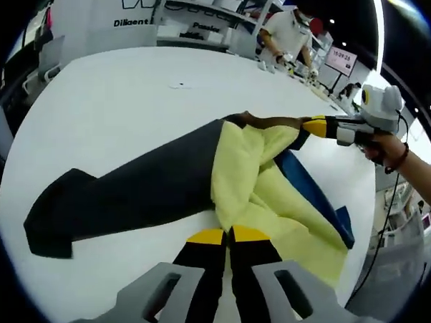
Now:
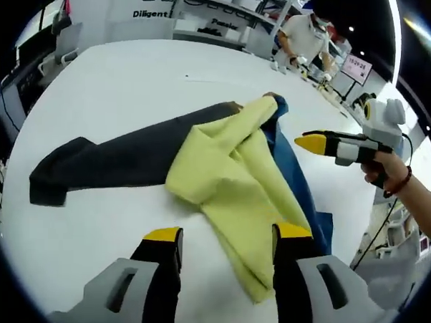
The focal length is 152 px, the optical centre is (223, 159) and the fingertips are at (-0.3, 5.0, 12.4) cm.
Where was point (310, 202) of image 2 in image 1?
[325, 201]
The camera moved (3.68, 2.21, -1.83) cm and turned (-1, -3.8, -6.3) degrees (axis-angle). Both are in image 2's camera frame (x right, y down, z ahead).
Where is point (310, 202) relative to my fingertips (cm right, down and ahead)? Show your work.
Same point in image 1: (325, 201)
Lens distortion: too large to triangulate
Depth: about 21.0 cm
Right of the camera: about 14.0 cm
Down from the camera: about 7.0 cm
Offset = (right, down, depth) - fingertips = (14.0, 7.0, 21.0) - (-0.3, 5.0, 12.4) = (14.3, 2.0, 8.6) cm
Is that point where the fingertips would close? no
